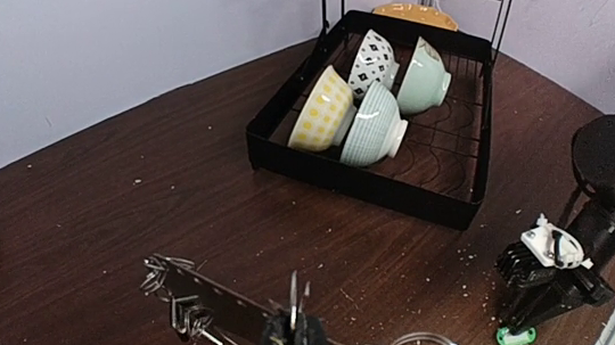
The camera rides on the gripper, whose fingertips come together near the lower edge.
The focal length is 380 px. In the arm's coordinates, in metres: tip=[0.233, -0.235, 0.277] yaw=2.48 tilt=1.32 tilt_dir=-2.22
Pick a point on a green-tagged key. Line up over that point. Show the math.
Green-tagged key: pixel (508, 339)
Going straight down, the gripper lands: below the image
Error right in the image ~ 0.205 m
Error up in the image ~ 0.069 m
Image right, in the arm's axes = (cos(yaw), sin(yaw)) = (cos(2.48), sin(2.48)) = (-0.789, 0.614)
Image up, in the arm's axes = (-sin(yaw), cos(yaw)) = (-0.614, -0.789)
Move = error right * image right + error up * image up = 0.205 * (-0.789, 0.614) + 0.069 * (-0.614, -0.789) = (-0.204, 0.071) m
Target = tip + move = (0.233, -0.235) + (-0.204, 0.071) = (0.029, -0.164) m
Distance to move = sqrt((-0.204)**2 + 0.071**2) = 0.216 m
Lined up already (within 0.02 m)? 0.216 >= 0.02, so no
